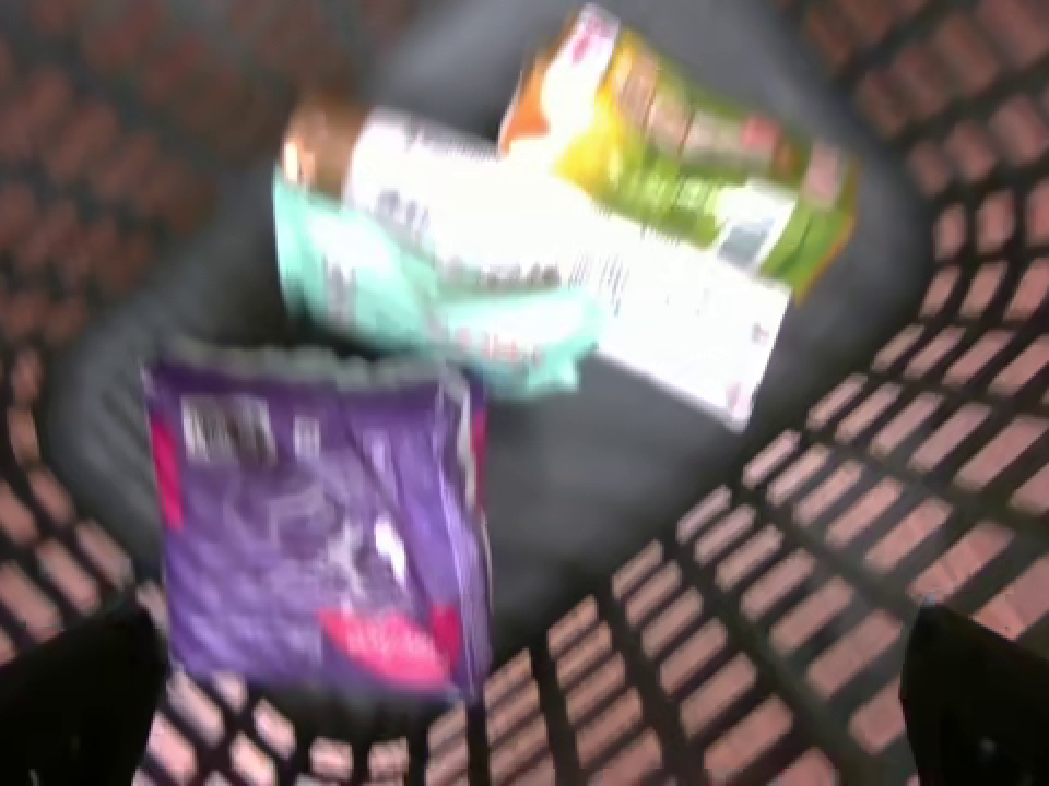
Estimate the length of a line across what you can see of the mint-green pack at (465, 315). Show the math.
Actual span: about 12.4 cm
Edge pixels: (279, 246), (580, 358)
Span in the image = sqrt((580 - 279)^2 + (358 - 246)^2) = 321 px
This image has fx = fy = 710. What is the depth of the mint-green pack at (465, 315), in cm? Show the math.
Distance = focal length * actual span / span in the image = 710 * 12.4 / 321 = 27.4 cm
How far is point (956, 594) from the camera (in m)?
0.17
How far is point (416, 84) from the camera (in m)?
0.29
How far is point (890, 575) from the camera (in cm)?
19.4
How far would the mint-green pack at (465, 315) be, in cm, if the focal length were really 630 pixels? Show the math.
Distance = focal length * actual span / span in the image = 630 * 12.4 / 321 = 24.3 cm
